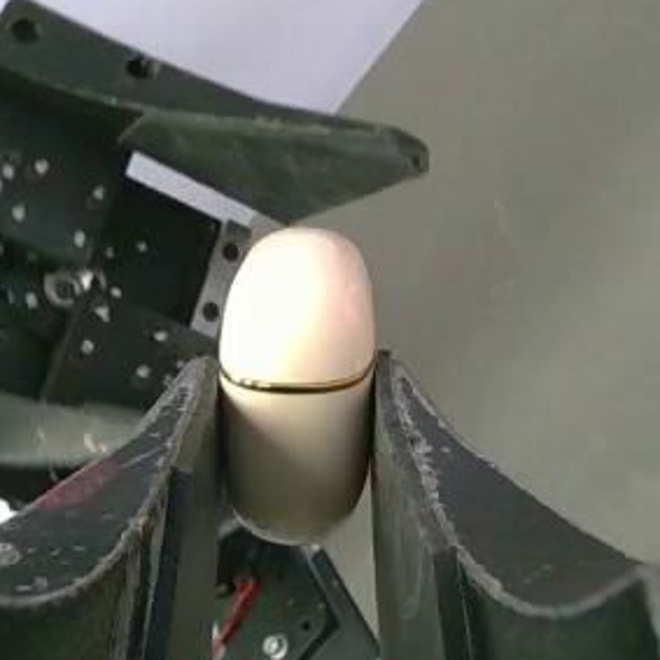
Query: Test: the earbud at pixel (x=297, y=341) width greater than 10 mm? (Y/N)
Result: Y.
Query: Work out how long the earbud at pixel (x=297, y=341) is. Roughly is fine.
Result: 46 mm.
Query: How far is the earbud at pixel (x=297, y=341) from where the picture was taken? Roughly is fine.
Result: 125 mm.
